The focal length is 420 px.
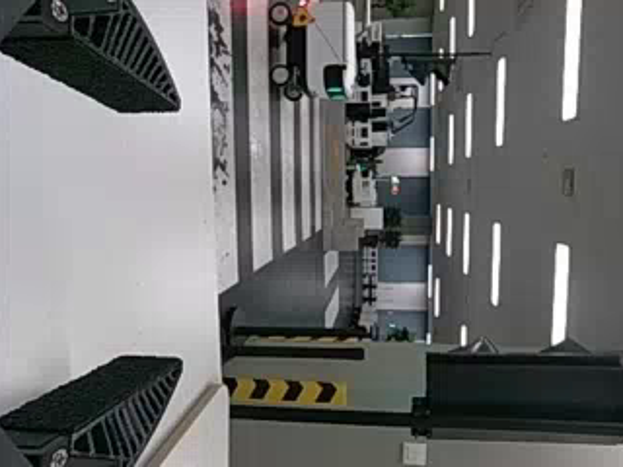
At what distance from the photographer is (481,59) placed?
7215 mm

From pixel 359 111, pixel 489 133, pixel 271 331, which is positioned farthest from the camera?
pixel 359 111

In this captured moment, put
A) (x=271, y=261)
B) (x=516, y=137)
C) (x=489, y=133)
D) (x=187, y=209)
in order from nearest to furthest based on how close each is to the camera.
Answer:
1. (x=187, y=209)
2. (x=271, y=261)
3. (x=516, y=137)
4. (x=489, y=133)

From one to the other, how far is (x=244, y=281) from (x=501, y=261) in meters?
4.373

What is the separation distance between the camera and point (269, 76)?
11.962ft

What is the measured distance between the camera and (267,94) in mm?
3606

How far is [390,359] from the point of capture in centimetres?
272.9

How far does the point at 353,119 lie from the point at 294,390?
7.593 metres

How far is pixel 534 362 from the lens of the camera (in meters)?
1.516

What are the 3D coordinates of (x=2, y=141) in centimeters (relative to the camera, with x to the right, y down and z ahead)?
(-21.7, -6.5, 30.9)

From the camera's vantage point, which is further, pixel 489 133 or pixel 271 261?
pixel 489 133

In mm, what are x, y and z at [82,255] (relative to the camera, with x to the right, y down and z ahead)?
(-201, 20, 384)

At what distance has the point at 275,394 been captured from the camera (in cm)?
237.0

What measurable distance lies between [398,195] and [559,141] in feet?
23.234

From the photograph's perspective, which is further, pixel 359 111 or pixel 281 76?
pixel 359 111

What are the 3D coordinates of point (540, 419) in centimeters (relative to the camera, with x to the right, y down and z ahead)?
(77.7, 63.3, 138.5)

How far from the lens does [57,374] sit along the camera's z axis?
1.162ft

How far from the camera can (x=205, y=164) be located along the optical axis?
2.084 feet

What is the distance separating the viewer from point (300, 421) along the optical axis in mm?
1541

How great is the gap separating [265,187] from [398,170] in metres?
8.080

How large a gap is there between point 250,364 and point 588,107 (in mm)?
3367

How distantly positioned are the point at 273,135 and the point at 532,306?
344.7cm

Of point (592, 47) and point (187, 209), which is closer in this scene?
point (187, 209)
